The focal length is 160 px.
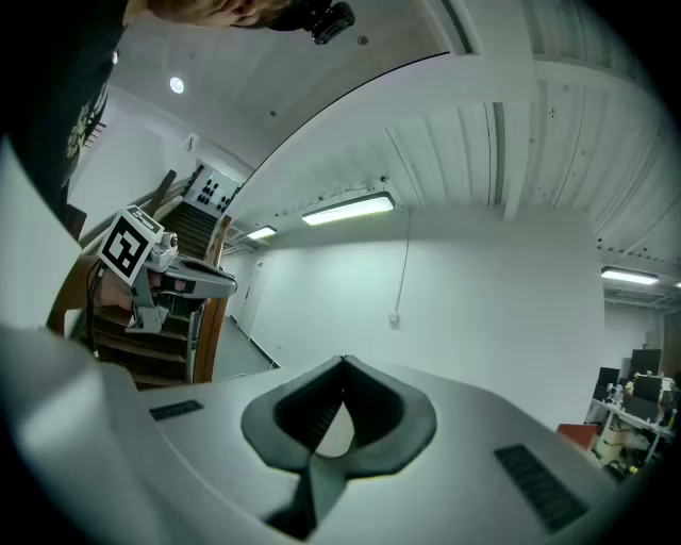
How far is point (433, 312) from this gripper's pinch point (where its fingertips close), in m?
1.542

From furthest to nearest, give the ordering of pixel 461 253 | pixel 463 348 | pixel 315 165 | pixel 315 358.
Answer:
pixel 315 358, pixel 315 165, pixel 461 253, pixel 463 348

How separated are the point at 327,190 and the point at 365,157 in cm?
78.8

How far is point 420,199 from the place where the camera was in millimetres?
1661

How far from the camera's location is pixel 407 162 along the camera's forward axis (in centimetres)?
126.9

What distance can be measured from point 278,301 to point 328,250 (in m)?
1.470

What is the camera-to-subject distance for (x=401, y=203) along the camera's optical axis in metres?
1.844

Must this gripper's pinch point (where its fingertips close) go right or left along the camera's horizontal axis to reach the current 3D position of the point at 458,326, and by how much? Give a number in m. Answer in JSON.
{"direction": "right", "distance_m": 1.008}

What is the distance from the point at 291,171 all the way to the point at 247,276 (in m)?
3.995

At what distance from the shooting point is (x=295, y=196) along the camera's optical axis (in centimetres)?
234.2

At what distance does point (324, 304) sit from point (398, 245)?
1282 millimetres

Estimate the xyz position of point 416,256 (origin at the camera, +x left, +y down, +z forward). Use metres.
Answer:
(-0.812, -0.233, 1.652)

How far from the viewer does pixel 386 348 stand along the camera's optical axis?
1.511 meters

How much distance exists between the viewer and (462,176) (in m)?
1.154

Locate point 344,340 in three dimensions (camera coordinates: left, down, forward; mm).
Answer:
(-23, 756, 1853)

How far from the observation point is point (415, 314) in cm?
145.8

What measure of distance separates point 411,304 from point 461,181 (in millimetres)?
1334

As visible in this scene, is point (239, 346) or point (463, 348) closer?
point (463, 348)

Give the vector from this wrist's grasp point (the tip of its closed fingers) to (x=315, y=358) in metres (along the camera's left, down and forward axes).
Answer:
(0.355, 1.039, 1.908)

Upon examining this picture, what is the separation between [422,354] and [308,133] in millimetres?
2360

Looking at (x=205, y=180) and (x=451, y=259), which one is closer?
(x=451, y=259)

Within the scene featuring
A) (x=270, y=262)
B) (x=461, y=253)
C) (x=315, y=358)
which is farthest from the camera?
(x=270, y=262)

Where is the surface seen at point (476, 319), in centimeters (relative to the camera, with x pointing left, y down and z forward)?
(-113.0, 36.0, 110.0)

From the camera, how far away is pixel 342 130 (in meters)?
1.142

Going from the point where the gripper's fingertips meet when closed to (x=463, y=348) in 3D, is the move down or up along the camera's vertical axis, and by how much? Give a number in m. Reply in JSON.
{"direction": "down", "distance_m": 0.544}

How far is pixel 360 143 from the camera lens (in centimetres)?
122.9

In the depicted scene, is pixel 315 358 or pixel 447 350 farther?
pixel 315 358
